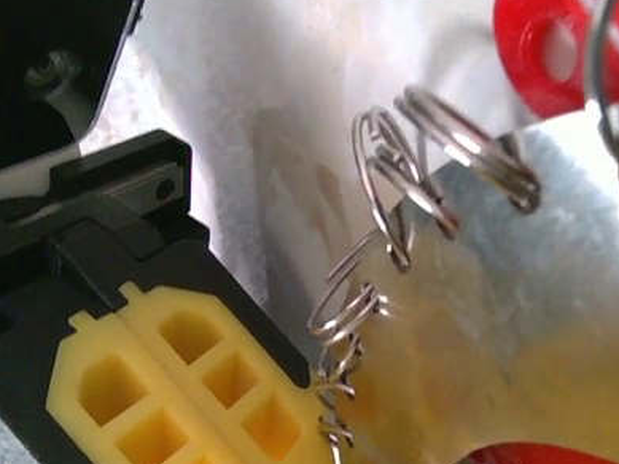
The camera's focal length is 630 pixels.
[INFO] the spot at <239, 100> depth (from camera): 15 centimeters
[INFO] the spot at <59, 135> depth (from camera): 11 centimeters
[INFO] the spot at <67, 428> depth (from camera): 10 centimeters
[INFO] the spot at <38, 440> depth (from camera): 9 centimeters
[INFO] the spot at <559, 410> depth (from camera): 7 centimeters
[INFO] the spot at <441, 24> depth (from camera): 8 centimeters
